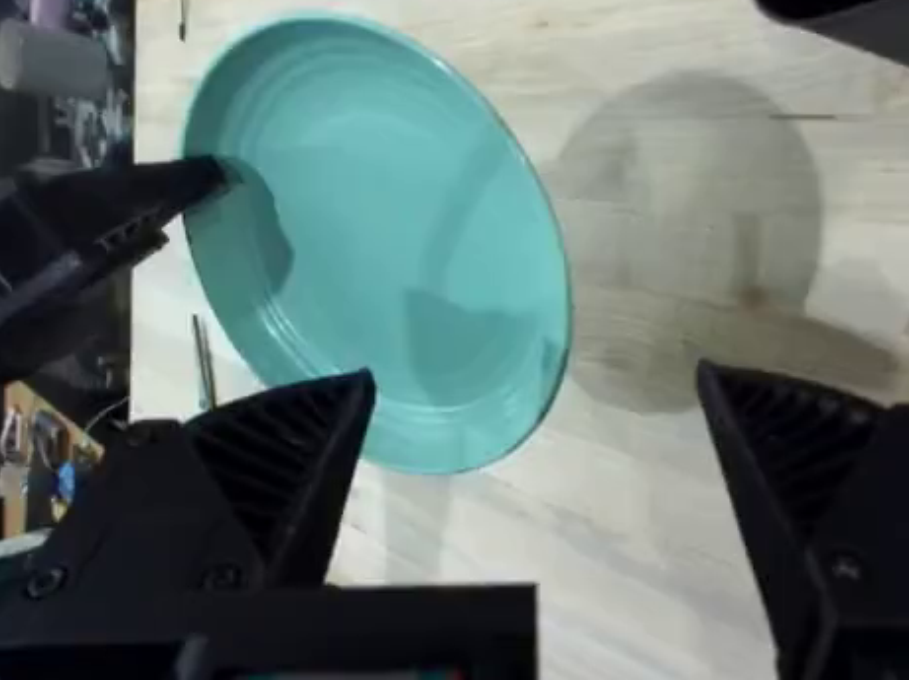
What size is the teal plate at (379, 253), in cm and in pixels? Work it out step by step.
Real size ≈ 16.7 cm
Edge pixels: (267, 28), (485, 464)
Size in pixels = √((485 − 267)² + (464 − 28)²) = 487 px
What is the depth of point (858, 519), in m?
0.122
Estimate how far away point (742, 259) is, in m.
0.352
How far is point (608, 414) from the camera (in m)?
0.410
